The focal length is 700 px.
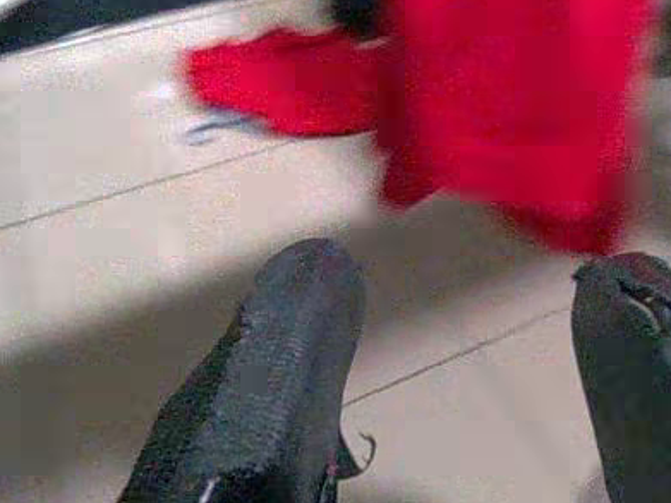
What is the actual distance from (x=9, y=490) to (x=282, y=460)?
1025mm

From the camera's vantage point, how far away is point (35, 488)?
953 mm

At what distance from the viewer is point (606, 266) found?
0.286 ft

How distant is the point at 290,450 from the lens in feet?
0.21

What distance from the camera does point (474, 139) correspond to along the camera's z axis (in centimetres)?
25.6

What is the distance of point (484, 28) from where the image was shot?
0.787 feet

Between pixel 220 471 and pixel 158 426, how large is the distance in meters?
0.01

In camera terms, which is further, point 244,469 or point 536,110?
point 536,110

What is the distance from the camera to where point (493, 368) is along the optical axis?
1.02m

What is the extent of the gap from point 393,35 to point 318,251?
173 millimetres

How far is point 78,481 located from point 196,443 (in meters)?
0.98

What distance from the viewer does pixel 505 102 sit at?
251mm

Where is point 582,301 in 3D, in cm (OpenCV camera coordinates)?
(3.4, 0.7, 9.3)

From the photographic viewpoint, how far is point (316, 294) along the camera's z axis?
0.08 meters

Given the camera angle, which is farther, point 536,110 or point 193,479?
point 536,110

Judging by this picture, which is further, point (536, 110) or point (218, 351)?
point (536, 110)

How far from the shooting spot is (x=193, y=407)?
6.7 centimetres

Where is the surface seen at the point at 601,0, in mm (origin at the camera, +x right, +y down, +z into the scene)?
(97, -91, 240)

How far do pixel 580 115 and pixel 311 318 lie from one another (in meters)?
0.21

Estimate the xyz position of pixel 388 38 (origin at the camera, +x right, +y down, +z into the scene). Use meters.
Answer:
(0.019, -0.077, 0.247)
